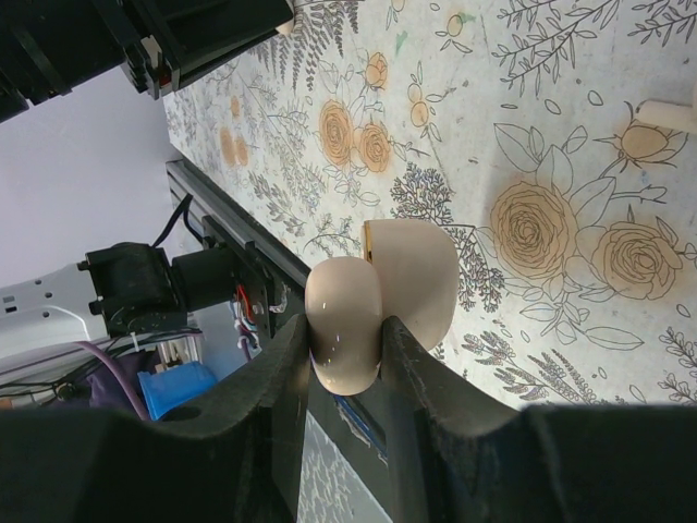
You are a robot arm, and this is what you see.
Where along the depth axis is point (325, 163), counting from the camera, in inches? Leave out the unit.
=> 12.2
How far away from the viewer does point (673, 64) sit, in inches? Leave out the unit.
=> 5.1
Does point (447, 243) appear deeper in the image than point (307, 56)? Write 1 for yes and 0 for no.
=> 0
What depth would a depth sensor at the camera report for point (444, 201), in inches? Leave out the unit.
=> 8.7
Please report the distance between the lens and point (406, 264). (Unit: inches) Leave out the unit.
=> 5.5
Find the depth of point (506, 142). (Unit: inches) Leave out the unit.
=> 7.2
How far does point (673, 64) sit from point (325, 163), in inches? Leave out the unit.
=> 8.3
